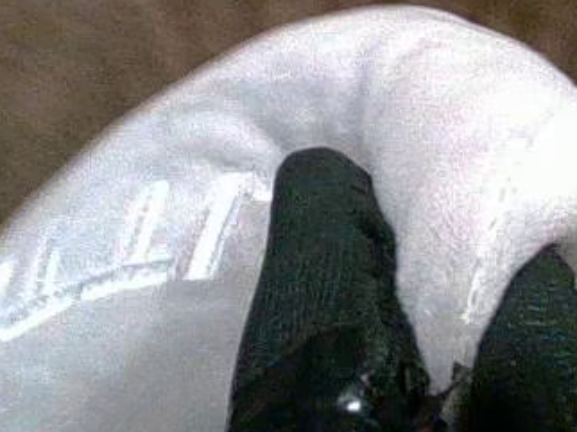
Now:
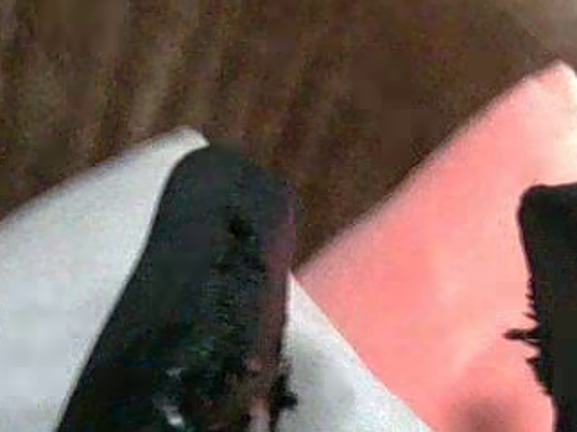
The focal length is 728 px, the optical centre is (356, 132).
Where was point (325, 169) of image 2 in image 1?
out of view
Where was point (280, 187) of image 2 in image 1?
on the gripper
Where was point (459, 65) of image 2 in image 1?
out of view
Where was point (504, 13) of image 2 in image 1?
out of view
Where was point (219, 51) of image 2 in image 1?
out of view
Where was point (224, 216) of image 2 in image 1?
on the gripper
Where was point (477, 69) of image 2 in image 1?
out of view
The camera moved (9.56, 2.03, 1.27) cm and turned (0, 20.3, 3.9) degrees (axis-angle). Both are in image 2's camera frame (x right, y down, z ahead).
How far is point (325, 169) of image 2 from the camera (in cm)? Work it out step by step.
Match in image 1: out of view, so can't triangulate
Depth by eye ≈ 41.2 cm
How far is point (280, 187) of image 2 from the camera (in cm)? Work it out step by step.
Match in image 1: it moves with the camera, so can't triangulate
Depth by eye ≈ 8.4 cm
